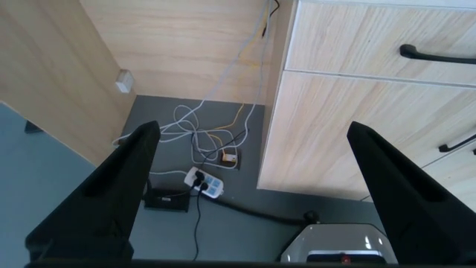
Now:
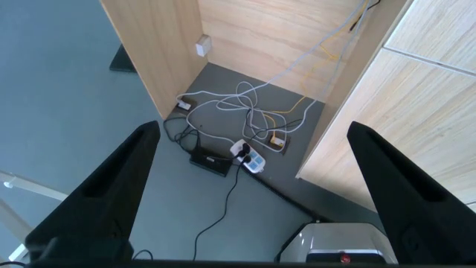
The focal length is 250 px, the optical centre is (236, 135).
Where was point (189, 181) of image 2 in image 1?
[150, 229]
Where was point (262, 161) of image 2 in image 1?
[220, 183]
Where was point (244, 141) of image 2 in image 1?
[196, 169]
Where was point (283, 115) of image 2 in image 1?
[228, 129]
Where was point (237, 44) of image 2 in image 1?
[159, 71]
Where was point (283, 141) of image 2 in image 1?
[235, 156]
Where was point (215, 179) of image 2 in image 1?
[176, 217]
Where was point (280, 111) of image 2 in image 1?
[223, 126]
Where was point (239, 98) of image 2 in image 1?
[179, 125]
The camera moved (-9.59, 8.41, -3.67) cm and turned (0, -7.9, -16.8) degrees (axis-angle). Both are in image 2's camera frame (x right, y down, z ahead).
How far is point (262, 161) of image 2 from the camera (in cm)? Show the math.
Same point in image 1: (220, 183)
Lens distortion: small
Corrected for the turn = (220, 183) rotated by (0, 7.9, 16.8) degrees = (241, 181)
Shift in x = 241 − 262 = -21 px
Pixels from centre = 241 − 236 = 5 px
Depth = (focal length × move right − pixels from centre × move ahead) ÷ shift = (250 × (-9.59) − 5 × (-3.67)) ÷ (-21) = (-2397.5 − (-18.35)) ÷ (-21) = -2379.15 ÷ (-21) = 113.3 cm
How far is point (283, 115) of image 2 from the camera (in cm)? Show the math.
Same point in image 1: (228, 129)
Lens distortion: small
Corrected for the turn = (228, 129) rotated by (0, 7.9, 16.8) degrees = (264, 132)
Shift in x = 264 − 283 = -19 px
Pixels from centre = 264 − 236 = 28 px
Depth = (focal length × move right − pixels from centre × move ahead) ÷ shift = (250 × (-9.59) − 28 × (-3.67)) ÷ (-19) = (-2397.5 − (-102.76)) ÷ (-19) = -2294.74 ÷ (-19) = 120.8 cm
